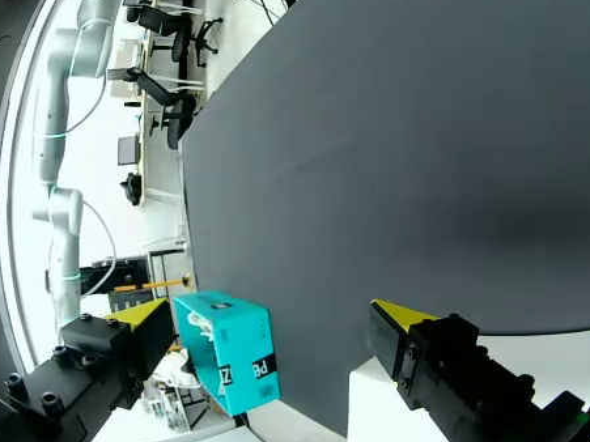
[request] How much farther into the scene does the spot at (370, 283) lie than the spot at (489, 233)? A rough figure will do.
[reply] Around 6 in, I think.
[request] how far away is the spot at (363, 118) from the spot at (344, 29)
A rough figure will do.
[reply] About 7 in, straight-line.
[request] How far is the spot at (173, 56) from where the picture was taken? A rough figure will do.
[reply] Approximately 104 in.
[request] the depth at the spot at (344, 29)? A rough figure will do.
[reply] I'd estimate 16 in.
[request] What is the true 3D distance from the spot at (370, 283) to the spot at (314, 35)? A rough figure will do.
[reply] About 19 in apart.
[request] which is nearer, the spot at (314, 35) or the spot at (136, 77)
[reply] Pretty sure it's the spot at (314, 35).
